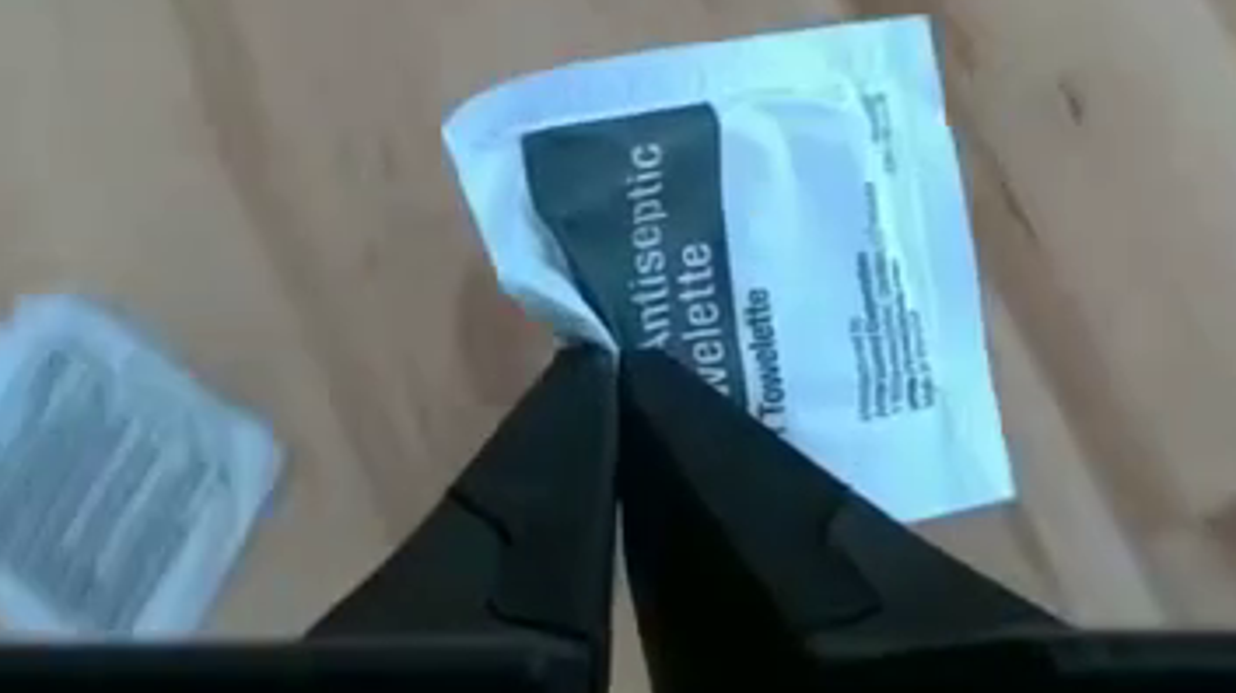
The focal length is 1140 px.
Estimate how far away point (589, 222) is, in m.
0.113
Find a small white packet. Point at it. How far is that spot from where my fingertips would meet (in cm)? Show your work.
Where the fingertips would meet: at (625, 392), depth: about 10.9 cm
Small white packet: at (82, 481), depth: about 18.1 cm
Ahead = object depth - fingertip depth = 18.1 - 10.9 = 7.2 cm
Right of the fingertips: about -8.0 cm
Down from the fingertips: about 2.7 cm
Total distance = sqrt(ahead^2 + right^2 + down^2) = sqrt(7.2^2 + (-8.0)^2 + 2.7^2) = 11.1 cm
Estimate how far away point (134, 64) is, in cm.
19.1
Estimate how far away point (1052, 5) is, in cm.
15.9
